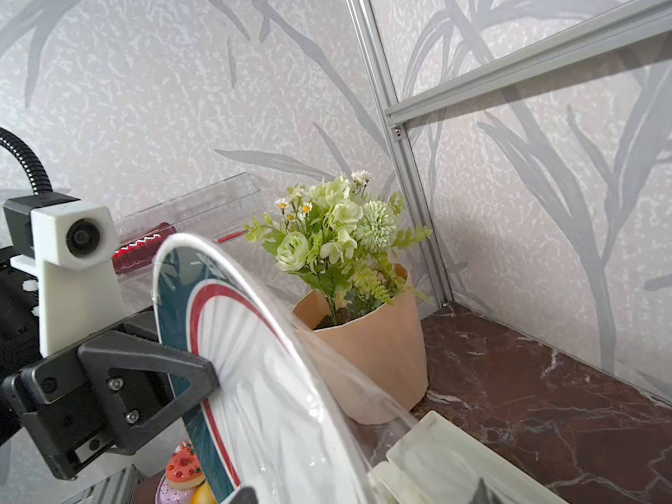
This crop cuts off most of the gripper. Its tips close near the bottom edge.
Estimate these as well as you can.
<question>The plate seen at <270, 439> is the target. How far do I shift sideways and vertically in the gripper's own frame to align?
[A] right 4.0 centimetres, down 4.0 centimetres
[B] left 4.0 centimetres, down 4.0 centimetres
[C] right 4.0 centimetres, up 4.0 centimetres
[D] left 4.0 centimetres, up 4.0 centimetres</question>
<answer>B</answer>
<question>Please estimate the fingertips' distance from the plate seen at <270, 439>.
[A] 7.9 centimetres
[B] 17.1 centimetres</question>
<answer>A</answer>
